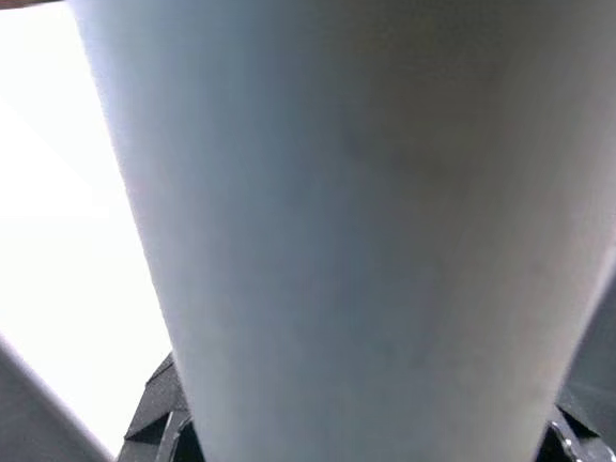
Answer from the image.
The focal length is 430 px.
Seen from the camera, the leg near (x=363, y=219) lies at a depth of 0.043 metres.
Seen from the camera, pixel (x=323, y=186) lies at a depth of 0.042 metres.
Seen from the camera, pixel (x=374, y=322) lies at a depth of 0.047 metres.
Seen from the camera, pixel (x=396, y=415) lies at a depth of 0.052 metres.
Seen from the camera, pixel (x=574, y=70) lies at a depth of 0.041 metres.
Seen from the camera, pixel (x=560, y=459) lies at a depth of 0.064 metres.
